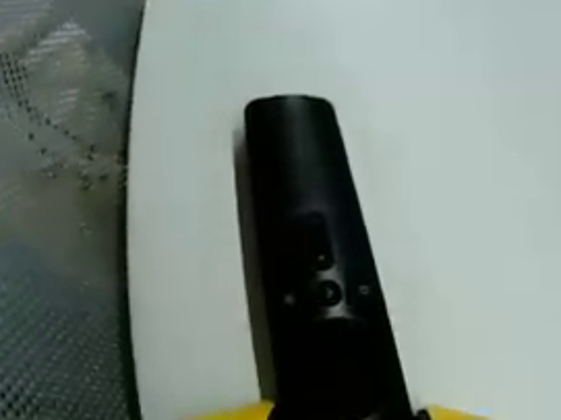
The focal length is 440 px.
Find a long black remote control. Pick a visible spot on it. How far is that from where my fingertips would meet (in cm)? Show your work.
Where the fingertips would meet: pixel (378, 378), depth ≈ 12.8 cm
Long black remote control: pixel (344, 408), depth ≈ 10.7 cm
Ahead = object depth − fingertip depth = 10.7 − 12.8 = -2.1 cm
Right of the fingertips ≈ -1.1 cm
Down from the fingertips ≈ 0.0 cm
Total distance = √(ahead² + right² + down²) = √((-2.1)² + (-1.1)² + 0.0²) = 2.4 cm
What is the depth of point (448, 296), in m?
0.144
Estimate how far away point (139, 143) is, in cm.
17.4
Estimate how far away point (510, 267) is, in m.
0.150
